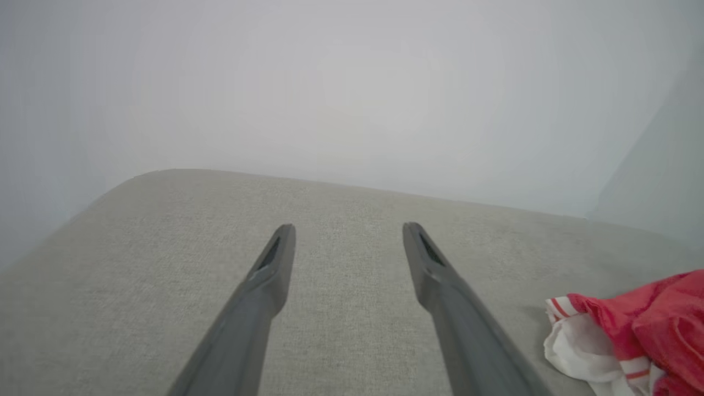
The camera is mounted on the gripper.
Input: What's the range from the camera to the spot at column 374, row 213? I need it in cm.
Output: 33.6
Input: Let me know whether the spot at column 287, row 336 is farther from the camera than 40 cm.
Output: No
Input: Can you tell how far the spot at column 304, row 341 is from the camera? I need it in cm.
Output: 20.1
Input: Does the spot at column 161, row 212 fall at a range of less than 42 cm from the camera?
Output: Yes
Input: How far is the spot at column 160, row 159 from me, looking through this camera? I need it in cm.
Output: 54.8
